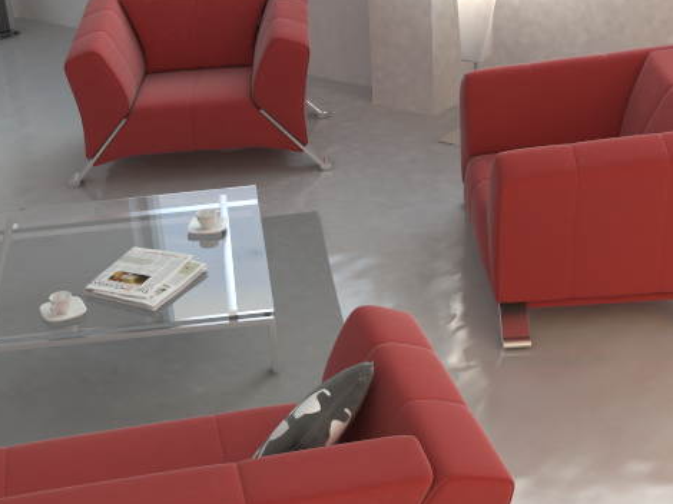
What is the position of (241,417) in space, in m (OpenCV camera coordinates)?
(-0.27, 0.47, 3.60)

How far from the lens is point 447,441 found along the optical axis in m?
2.89

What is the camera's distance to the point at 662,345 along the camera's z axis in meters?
4.57

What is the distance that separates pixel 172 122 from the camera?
19.6 ft

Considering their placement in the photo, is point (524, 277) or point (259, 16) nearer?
point (524, 277)

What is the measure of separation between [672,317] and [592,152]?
758 millimetres

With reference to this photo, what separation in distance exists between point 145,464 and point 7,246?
1795 mm

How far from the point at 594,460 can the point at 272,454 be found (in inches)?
54.7

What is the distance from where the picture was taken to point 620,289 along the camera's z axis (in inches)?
182

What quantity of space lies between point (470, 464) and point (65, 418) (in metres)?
1.96

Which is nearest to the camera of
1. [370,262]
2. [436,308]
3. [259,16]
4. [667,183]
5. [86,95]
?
[667,183]

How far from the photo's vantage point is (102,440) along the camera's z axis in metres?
3.53

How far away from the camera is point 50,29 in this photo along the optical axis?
8.64 m

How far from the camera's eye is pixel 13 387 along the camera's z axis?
178 inches

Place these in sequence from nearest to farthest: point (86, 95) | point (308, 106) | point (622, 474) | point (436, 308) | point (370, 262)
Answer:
point (622, 474)
point (436, 308)
point (370, 262)
point (86, 95)
point (308, 106)

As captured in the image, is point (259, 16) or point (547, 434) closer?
point (547, 434)

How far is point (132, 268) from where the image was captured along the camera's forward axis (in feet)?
15.2

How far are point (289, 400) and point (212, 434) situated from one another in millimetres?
850

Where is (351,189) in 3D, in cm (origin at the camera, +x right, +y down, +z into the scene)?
(7, -29, 594)

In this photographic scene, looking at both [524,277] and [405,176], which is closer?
[524,277]

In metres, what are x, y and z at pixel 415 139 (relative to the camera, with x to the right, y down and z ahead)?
(0.40, -0.57, 6.45)

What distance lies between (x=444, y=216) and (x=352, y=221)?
1.32 ft

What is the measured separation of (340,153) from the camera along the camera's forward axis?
6.34m
